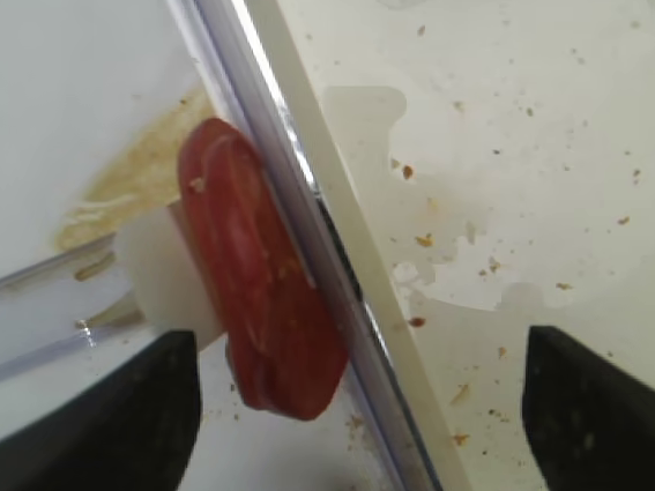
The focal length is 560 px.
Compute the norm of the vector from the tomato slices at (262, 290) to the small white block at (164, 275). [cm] Roughly 2.6cm.
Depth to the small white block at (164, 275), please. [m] That's 0.147m.
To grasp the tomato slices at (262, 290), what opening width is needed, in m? Around 0.026m, I'd say.
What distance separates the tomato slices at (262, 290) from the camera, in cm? About 14.7cm.
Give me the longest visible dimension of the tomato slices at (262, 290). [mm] It's about 91mm long.
